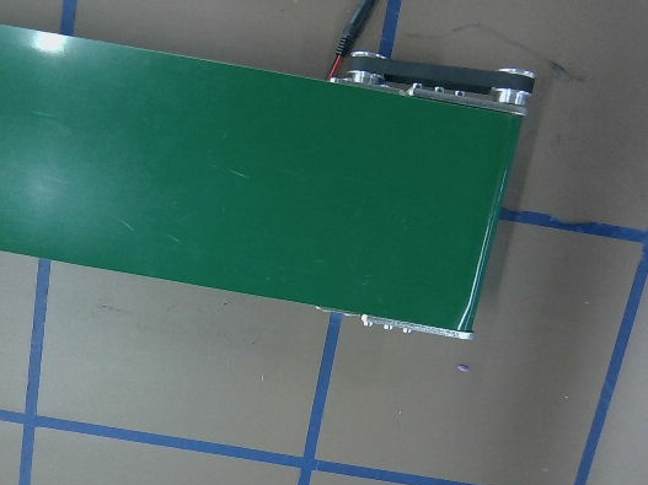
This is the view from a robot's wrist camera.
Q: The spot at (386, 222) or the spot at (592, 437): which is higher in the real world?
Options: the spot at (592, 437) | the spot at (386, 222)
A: the spot at (386, 222)
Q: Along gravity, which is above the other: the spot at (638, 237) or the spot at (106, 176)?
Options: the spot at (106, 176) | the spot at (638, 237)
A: the spot at (106, 176)
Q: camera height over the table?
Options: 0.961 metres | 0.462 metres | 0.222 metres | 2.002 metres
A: 0.462 metres
